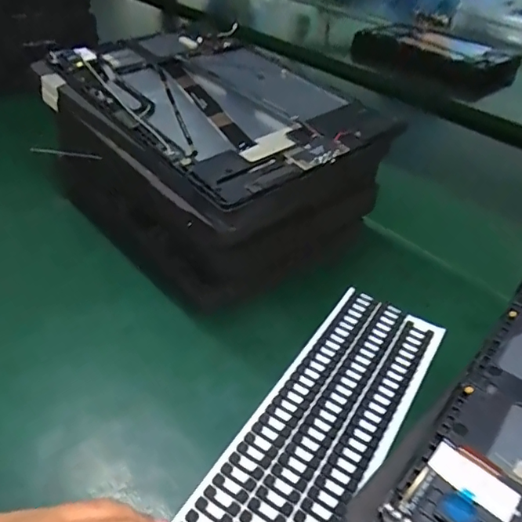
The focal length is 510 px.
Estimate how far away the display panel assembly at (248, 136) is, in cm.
36.2
